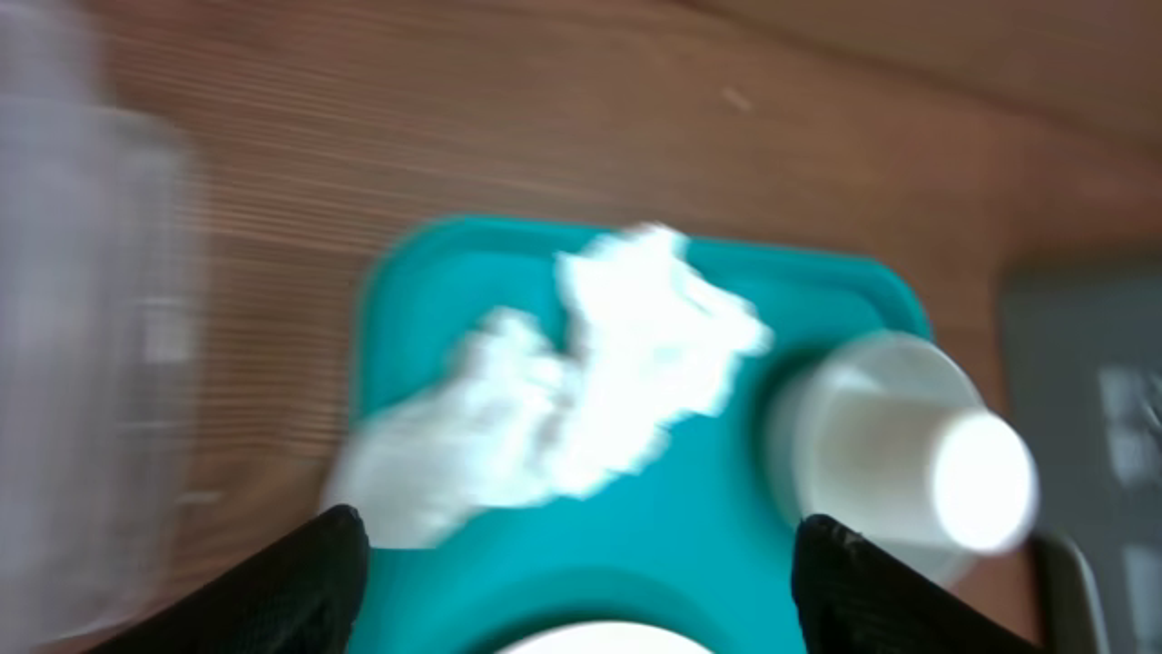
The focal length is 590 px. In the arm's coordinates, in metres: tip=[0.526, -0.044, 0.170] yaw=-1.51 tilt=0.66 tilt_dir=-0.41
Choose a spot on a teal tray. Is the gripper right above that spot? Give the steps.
Teal tray: at (663, 554)
Where the gripper would land: (455, 456)
Gap right in the image ~ 0.103 m
Gap up in the image ~ -0.051 m
Image right, in the arm's axes = (cos(yaw), sin(yaw)) = (cos(-1.51), sin(-1.51)) = (0.061, -0.998)
Image up, in the arm's axes = (-sin(yaw), cos(yaw)) = (0.998, 0.061)
Move = gap right * image right + gap up * image up = 0.103 * (0.061, -0.998) + (-0.051) * (0.998, 0.061) = (-0.045, -0.106) m
Goal = tip + move = (0.526, -0.044) + (-0.045, -0.106) = (0.481, -0.150) m
Length of the move = sqrt((-0.045)**2 + (-0.106)**2) = 0.115 m
Lined up (within 0.02 m)? 0.115 >= 0.02, so no
